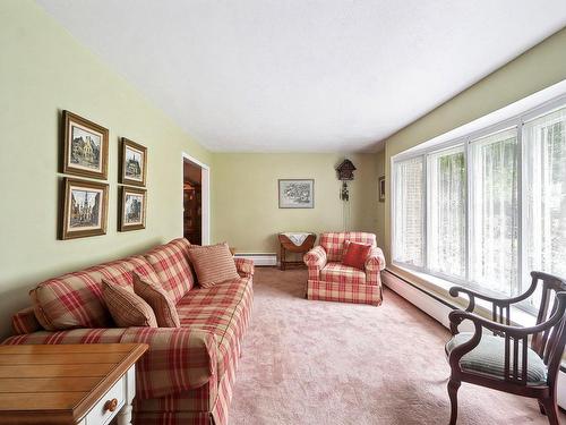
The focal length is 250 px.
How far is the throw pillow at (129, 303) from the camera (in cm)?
129.6
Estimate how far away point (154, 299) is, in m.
1.430
